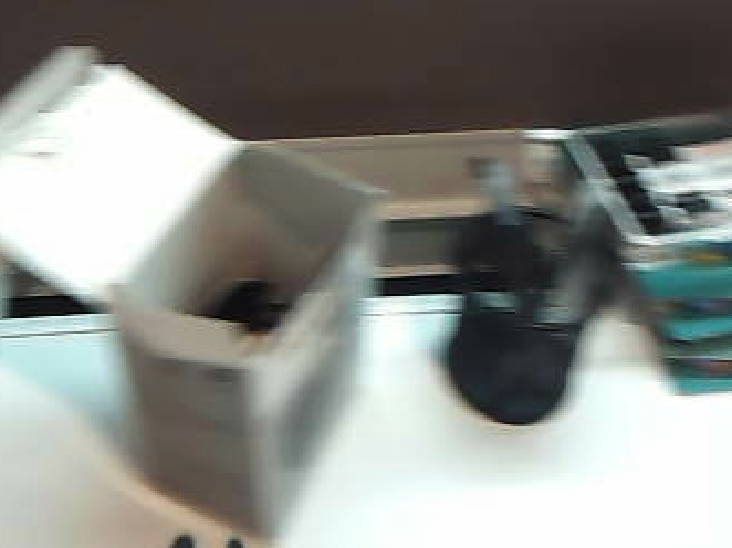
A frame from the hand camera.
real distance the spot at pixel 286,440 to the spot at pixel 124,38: 0.30 metres.
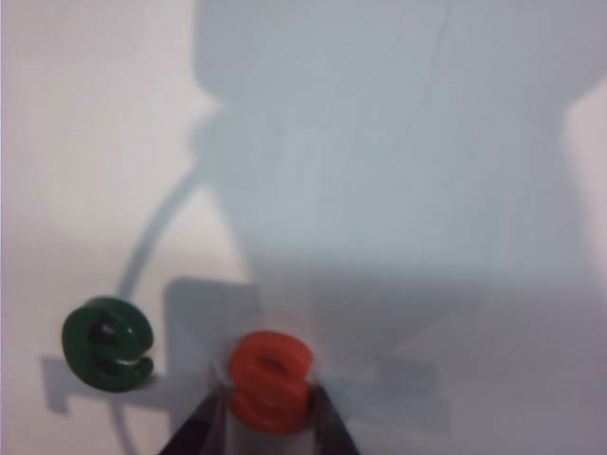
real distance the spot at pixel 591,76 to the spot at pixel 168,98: 0.08 metres.
